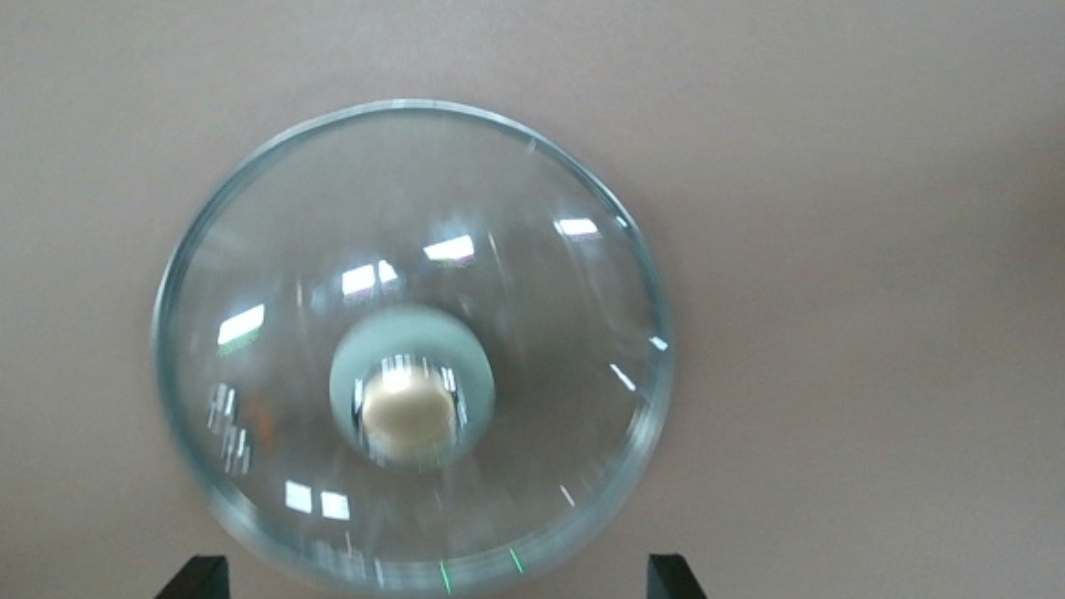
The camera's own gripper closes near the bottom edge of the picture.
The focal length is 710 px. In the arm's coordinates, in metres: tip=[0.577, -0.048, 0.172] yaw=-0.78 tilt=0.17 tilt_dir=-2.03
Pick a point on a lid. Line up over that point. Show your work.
Lid: at (416, 350)
Where the gripper would land: (442, 354)
Error right in the image ≈ -0.011 m
Error up in the image ≈ 0.001 m
Image right, in the arm's axes = (cos(yaw), sin(yaw)) = (cos(-0.78), sin(-0.78)) = (0.711, -0.703)
Image up, in the arm's axes = (-sin(yaw), cos(yaw)) = (0.703, 0.711)
Move = error right × image right + error up × image up = -0.011 × (0.711, -0.703) + 0.001 × (0.703, 0.711) = (-0.007, 0.008) m
New position = tip + move = (0.577, -0.048) + (-0.007, 0.008) = (0.570, -0.040) m
Distance to move = √((-0.007)² + 0.008²) = 0.011 m
Lined up already (within 0.02 m)? 0.011 < 0.02, so yes
